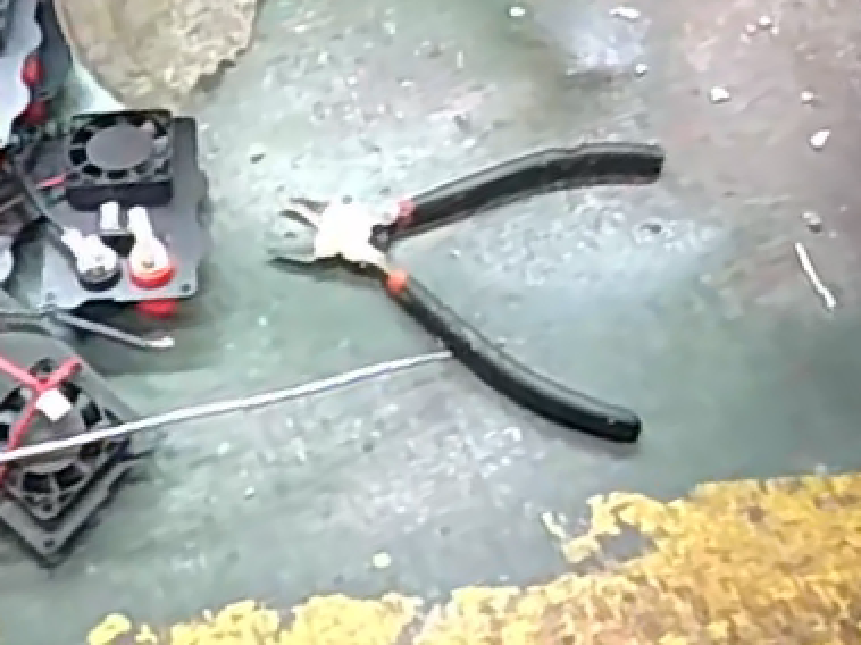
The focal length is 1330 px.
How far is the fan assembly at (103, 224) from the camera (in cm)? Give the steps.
Opposite edges: (120, 109), (119, 306)
Physical size across the view ≈ 7.3 cm
Size in pixels = sqrt((120 - 119)^2 + (306 - 109)^2) = 197 px
Depth = focal length * physical size / size in pixels = 1330 * 7.3 / 197 = 49.3 cm
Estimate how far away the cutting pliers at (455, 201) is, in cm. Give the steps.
Opposite edges: (282, 211), (637, 439)
Physical size across the view ≈ 15.7 cm
Size in pixels = sqrt((637 - 282)^2 + (439 - 211)^2) = 422 px
Depth = focal length * physical size / size in pixels = 1330 * 15.7 / 422 = 49.5 cm
